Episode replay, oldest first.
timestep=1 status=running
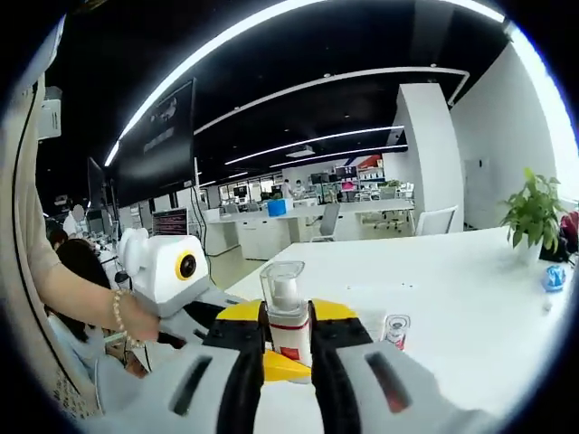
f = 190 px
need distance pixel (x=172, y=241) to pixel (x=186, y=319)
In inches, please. Straight line: 2.8 inches.
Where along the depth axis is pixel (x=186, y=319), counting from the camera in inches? About 5.3 inches from the camera.
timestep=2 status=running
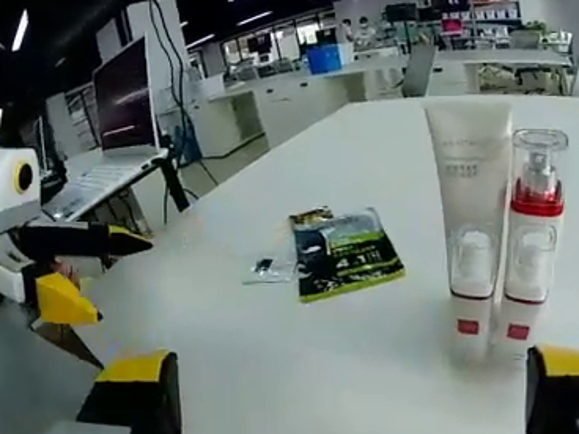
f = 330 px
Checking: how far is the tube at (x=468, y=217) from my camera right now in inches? I'd estimate 8.2 inches.
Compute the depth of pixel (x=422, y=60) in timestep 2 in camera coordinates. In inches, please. About 72.3 inches from the camera.
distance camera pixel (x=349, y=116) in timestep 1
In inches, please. It's 145.2 inches away.
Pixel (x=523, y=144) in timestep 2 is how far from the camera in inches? 6.5 inches.
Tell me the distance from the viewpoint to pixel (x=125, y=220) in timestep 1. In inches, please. The camera is 153.8 inches from pixel (x=125, y=220) in timestep 1.
